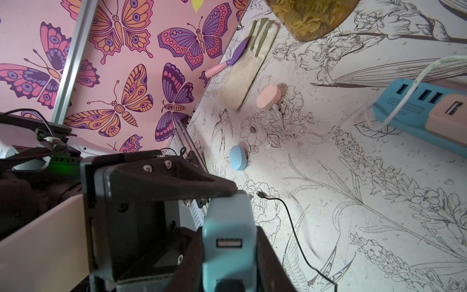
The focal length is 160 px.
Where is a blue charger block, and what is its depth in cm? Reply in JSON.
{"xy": [229, 228], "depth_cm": 7.5}
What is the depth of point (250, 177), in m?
0.389
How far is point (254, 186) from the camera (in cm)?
37.4
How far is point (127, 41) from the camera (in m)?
0.544
